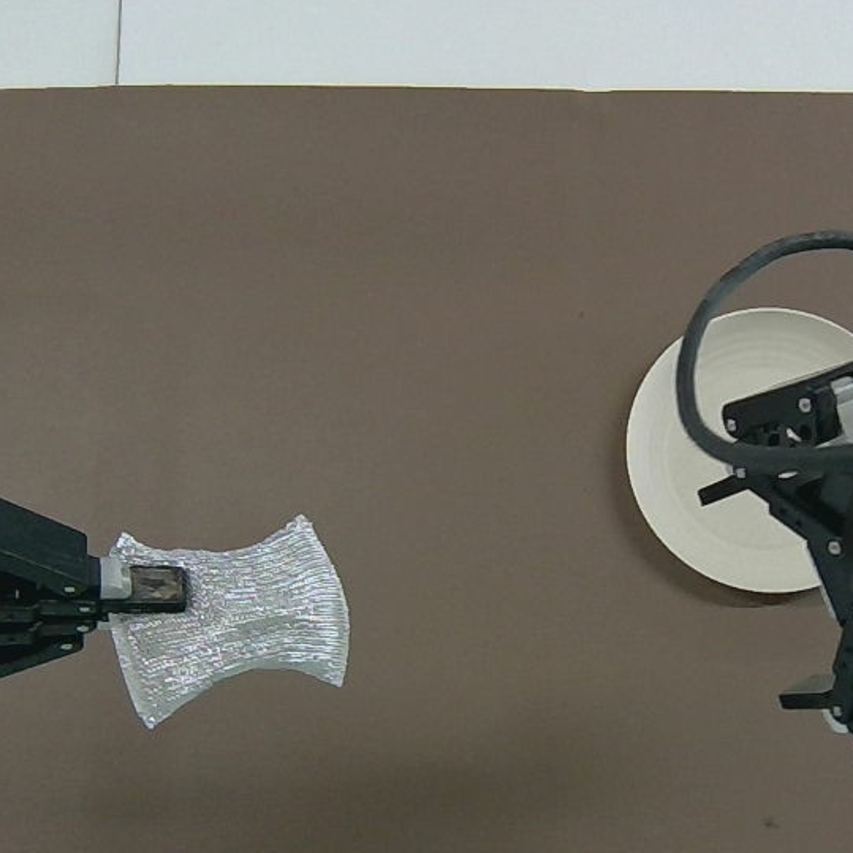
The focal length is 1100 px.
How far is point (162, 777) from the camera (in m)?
0.841
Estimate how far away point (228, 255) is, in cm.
88.5
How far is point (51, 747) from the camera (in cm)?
84.0
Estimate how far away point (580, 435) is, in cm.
87.3
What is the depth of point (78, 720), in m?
0.842
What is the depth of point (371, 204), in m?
0.887
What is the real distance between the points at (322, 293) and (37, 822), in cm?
46.0
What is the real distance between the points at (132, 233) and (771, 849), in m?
0.699
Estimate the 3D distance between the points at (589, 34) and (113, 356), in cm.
46.9
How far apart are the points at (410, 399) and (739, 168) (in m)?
0.324
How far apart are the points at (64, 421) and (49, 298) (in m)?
0.101
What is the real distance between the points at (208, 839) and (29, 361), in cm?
40.4
